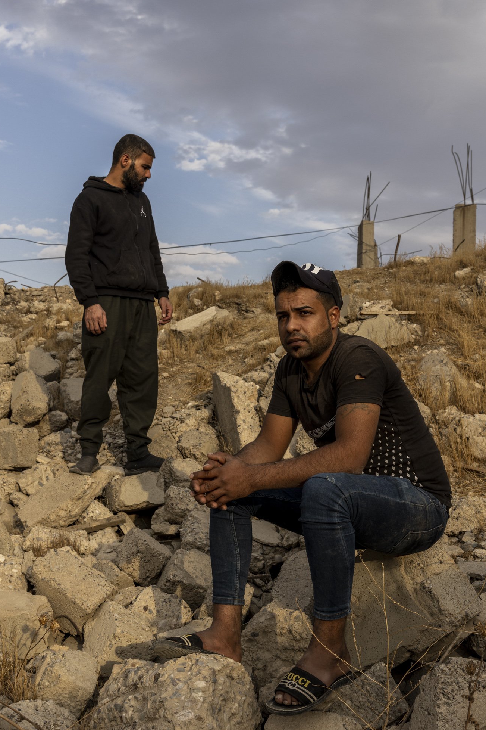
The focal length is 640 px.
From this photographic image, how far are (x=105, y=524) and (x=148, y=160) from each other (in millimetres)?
2950

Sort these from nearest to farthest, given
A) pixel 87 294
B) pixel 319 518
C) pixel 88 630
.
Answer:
pixel 319 518 → pixel 88 630 → pixel 87 294

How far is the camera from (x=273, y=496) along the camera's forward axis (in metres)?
2.94

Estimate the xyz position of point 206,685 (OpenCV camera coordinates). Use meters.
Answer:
(-0.14, 1.19, 2.36)

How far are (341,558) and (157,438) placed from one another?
3639 millimetres

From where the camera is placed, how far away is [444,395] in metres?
5.69

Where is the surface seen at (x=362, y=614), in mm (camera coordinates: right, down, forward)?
(571, 1191, 3051)

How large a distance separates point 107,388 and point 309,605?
2.70 metres

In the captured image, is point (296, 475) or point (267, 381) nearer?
point (296, 475)

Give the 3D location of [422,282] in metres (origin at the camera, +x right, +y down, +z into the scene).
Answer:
(2.49, -1.14, 8.99)

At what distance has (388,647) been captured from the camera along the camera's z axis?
2620 mm

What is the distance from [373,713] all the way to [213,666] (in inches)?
28.3

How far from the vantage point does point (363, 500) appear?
8.40 feet

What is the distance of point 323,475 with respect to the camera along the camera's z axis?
2.57m

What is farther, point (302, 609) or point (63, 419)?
point (63, 419)

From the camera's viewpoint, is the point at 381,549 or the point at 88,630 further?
the point at 88,630

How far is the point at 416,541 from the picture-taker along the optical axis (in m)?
2.81

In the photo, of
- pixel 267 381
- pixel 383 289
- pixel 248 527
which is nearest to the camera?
pixel 248 527

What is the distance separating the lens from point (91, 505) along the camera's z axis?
517cm

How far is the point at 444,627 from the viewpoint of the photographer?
111 inches

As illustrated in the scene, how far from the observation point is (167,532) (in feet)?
15.6

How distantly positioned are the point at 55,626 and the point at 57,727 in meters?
0.83

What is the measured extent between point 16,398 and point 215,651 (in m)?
4.55
